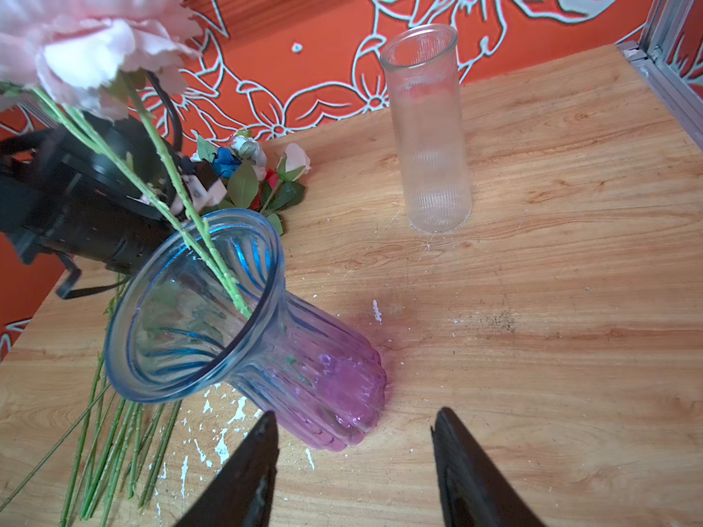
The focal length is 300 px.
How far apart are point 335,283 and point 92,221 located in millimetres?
253

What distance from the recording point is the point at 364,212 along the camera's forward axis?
450 millimetres

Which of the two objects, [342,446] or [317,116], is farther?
[317,116]

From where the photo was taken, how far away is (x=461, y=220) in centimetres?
37.5

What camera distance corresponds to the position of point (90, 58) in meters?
0.108

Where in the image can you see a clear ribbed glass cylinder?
[425, 128]

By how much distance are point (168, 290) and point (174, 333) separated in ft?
0.079

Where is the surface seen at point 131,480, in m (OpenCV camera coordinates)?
(-0.254, 0.235, 0.354)

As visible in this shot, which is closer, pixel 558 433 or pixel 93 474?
pixel 558 433

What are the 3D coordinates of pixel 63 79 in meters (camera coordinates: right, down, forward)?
(-0.107, -0.064, 0.110)

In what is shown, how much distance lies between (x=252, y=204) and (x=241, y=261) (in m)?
0.321

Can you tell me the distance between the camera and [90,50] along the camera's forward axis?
10.8 cm

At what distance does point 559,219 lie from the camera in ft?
1.107

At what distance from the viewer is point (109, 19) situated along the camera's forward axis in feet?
0.361

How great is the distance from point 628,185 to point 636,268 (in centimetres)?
10.6

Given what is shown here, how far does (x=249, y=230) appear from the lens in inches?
6.74

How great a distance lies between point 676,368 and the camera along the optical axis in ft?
0.782

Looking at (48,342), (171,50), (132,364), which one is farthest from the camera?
(48,342)
